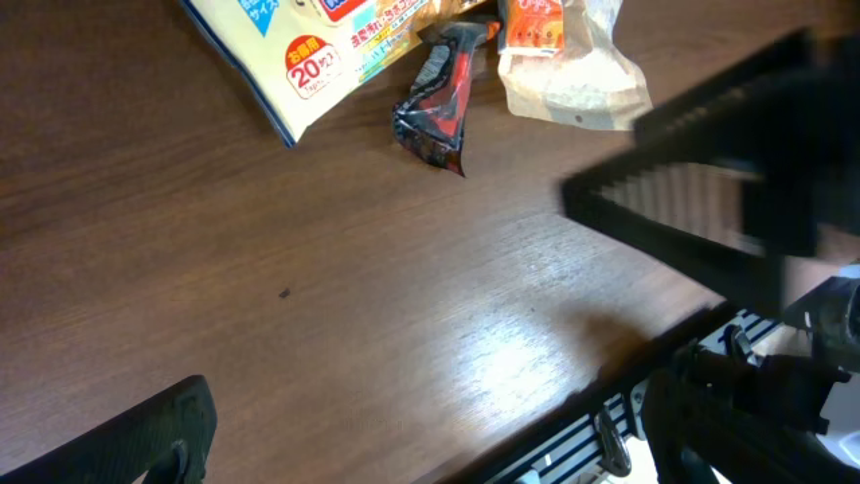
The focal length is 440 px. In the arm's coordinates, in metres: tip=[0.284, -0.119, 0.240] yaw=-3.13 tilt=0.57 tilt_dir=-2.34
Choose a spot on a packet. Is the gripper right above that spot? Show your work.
Packet: at (309, 47)
Spot straight below the gripper: (288, 267)
Error right in the image ≈ 0.010 m
Error up in the image ≈ 0.150 m
Image right, in the arm's axes = (cos(yaw), sin(yaw)) = (cos(-3.13), sin(-3.13)) = (-1.000, -0.012)
Image up, in the arm's axes = (-sin(yaw), cos(yaw)) = (0.012, -1.000)
Move = error right × image right + error up × image up = 0.010 × (-1.000, -0.012) + 0.150 × (0.012, -1.000) = (-0.008, -0.150) m
Target = tip + move = (0.284, -0.119) + (-0.008, -0.150) = (0.276, -0.269) m
Length of the move = √((-0.008)² + (-0.150)²) = 0.150 m
Lined up (within 0.02 m)? 0.150 ≥ 0.02, so no
